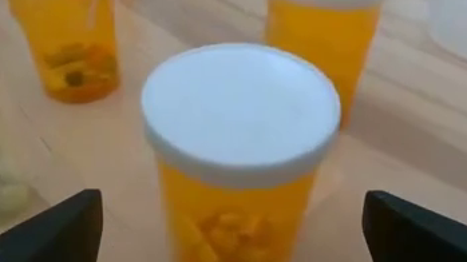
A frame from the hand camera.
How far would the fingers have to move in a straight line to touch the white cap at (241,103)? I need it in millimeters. Approximately 28 mm.
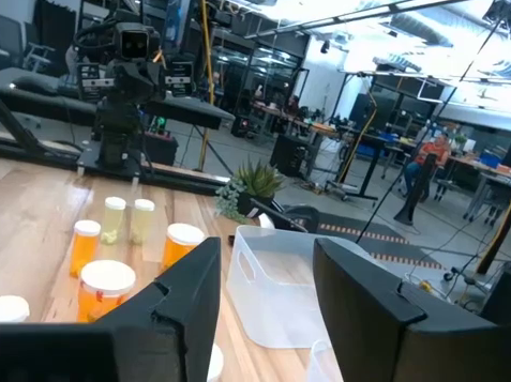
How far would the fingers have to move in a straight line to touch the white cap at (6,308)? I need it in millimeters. Approximately 223 mm.
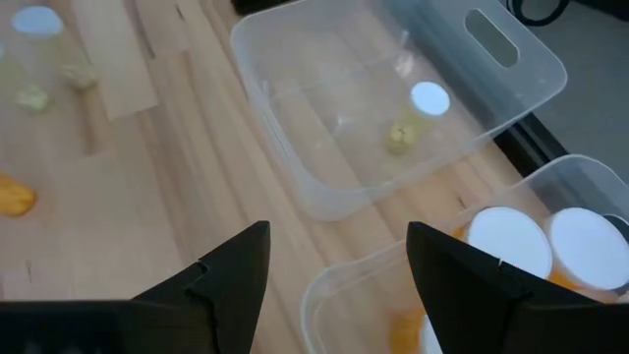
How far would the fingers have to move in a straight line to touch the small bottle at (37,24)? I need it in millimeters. Approximately 260 mm.
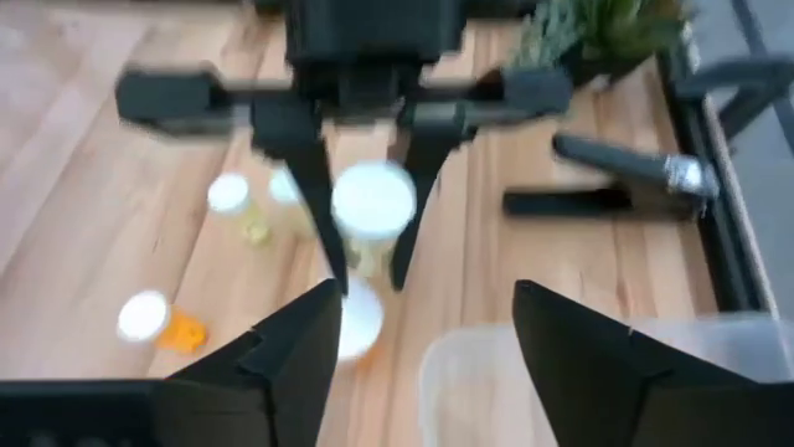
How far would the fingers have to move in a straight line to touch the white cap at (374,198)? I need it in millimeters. Approximately 37 mm.
